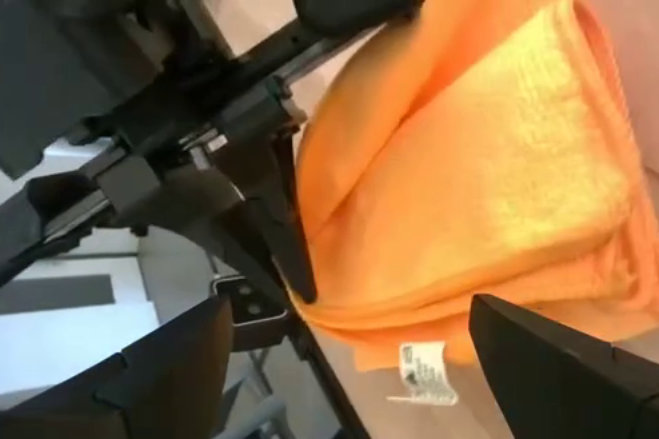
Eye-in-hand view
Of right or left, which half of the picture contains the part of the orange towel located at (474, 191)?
right

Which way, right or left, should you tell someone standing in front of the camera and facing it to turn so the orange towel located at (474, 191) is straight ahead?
left

